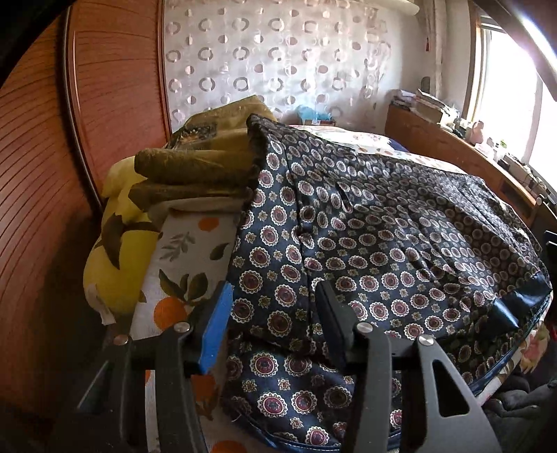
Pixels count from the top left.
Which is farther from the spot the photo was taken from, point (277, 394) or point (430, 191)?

My answer is point (430, 191).

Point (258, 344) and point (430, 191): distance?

30.5 cm

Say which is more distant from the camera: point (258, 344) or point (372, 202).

I think point (372, 202).

